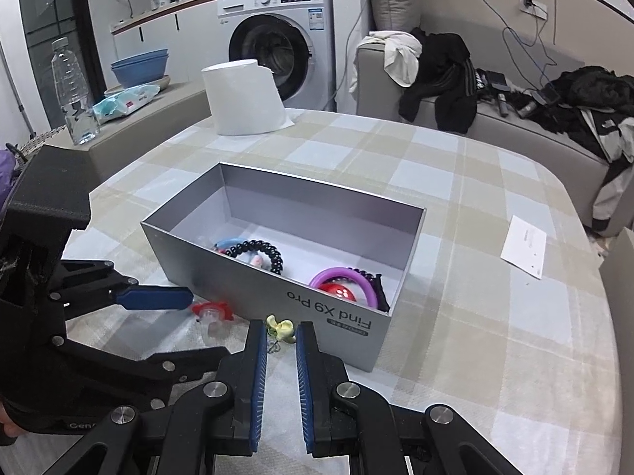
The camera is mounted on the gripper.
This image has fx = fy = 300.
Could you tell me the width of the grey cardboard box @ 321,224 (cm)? 11.4 centimetres or so.
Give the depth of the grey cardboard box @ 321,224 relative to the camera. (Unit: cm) Around 24.9 centimetres.
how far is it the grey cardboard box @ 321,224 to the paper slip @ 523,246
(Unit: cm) Straight line: 21.6 centimetres.
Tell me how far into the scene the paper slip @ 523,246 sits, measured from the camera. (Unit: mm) Its depth is about 239 millimetres.
